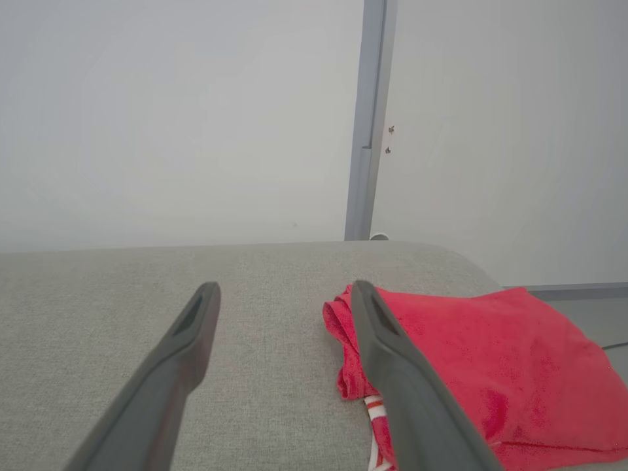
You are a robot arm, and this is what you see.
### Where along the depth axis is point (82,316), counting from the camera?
approximately 293 mm

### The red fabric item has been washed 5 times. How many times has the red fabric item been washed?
5 times

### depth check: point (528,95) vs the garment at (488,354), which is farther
point (528,95)

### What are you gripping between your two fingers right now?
Nothing is held between my fingers, which are open and apart.

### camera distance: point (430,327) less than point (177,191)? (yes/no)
yes

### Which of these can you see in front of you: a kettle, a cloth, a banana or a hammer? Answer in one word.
Cloth

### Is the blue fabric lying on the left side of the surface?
No, the fabric is red and lies on the right side.

